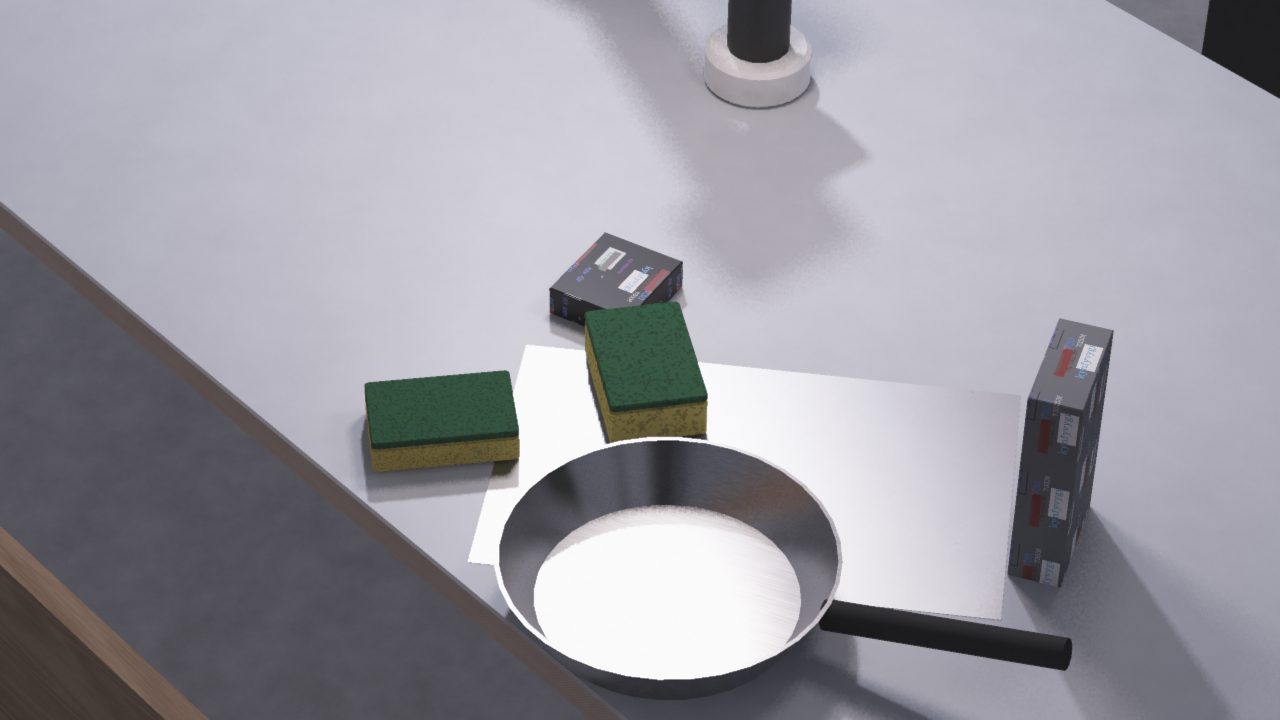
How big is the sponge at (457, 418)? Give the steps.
Physical span ≈ 10.8 cm
Edge pixels: (368, 427), (516, 413)
Span in pixels = √((516 − 368)² + (427 − 413)²) = 149 px
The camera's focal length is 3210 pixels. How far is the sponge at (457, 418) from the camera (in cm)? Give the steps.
Distance from the camera = focal length × physical span / span in pixels = 3210 × 10.8 / 149 = 232.7 cm
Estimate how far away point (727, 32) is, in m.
2.68
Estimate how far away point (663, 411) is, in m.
2.34
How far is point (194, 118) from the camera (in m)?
2.66
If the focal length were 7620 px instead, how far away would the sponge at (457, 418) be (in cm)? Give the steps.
Distance from the camera = focal length × physical span / span in pixels = 7620 × 10.8 / 149 = 552.3 cm
